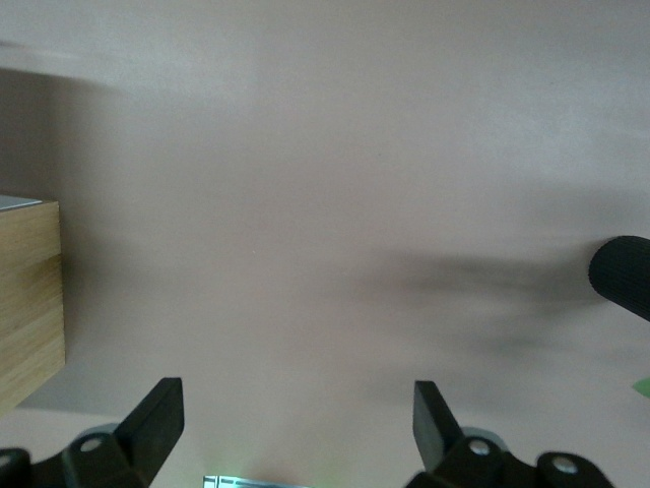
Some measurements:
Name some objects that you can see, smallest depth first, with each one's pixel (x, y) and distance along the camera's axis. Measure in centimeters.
black cylinder: [620, 270], 49.7 cm
wooden box: [31, 332], 52.0 cm

